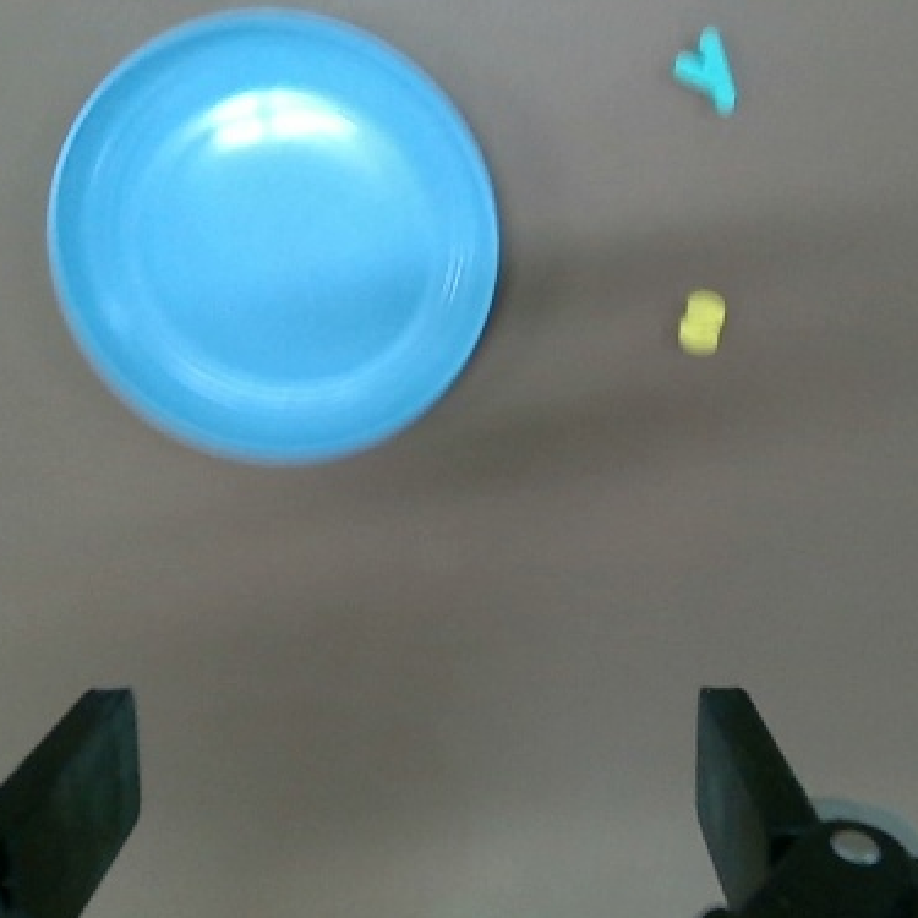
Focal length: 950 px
Query: Tell me the sideways distance I'd have to cover to line up with the blue plate located at (275, 233). Use centimeters. A rough figure will do. Answer in JSON. Use signs: + is right.
Result: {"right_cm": -8}
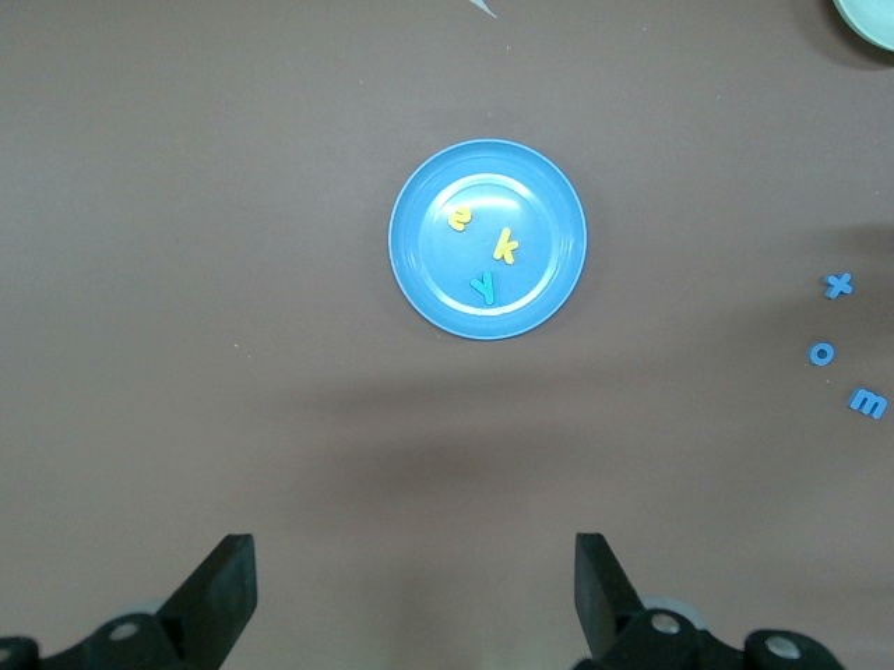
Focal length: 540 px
Query: Tell me the sideways distance I'd have to cover to line up with the blue plate located at (488, 239). Use centimeters. A rough figure will do. Answer in JSON. Count right as positive.
Result: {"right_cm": 5}
